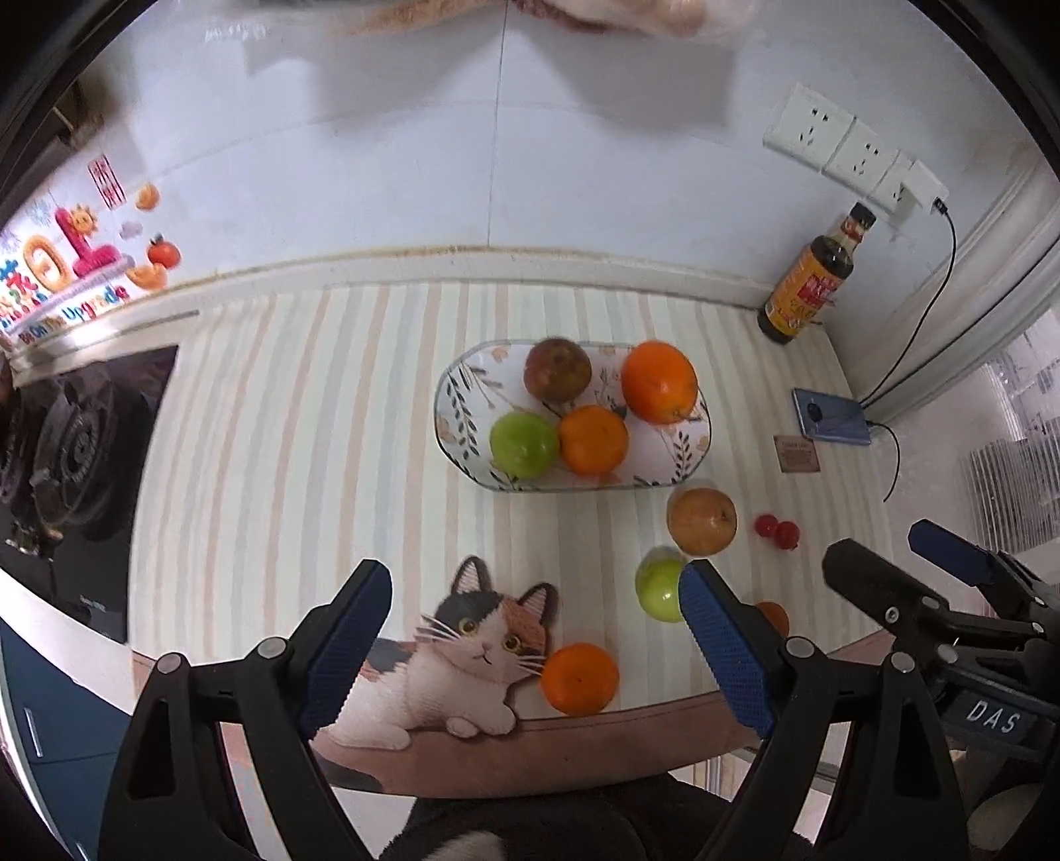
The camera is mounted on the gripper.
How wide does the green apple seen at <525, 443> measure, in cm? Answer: 5.9 cm
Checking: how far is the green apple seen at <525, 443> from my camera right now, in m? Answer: 0.334 m
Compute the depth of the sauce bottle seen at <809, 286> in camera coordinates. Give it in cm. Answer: 39.3 cm
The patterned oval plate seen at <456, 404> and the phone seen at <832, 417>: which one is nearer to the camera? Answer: the patterned oval plate
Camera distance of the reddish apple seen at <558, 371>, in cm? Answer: 35.9 cm
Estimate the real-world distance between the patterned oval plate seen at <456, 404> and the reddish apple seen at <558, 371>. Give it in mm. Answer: 103 mm
